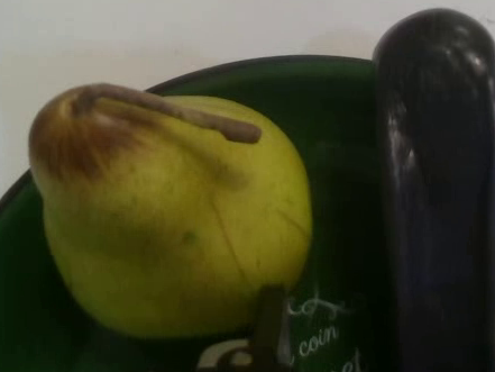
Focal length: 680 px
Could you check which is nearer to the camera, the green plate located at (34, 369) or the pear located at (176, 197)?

the pear

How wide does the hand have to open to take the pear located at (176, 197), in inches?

approximately 3.0 inches

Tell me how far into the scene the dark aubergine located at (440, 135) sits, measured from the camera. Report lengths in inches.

approximately 7.7 inches

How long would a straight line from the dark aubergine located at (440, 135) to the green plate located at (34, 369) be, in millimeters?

approximately 147 millimeters

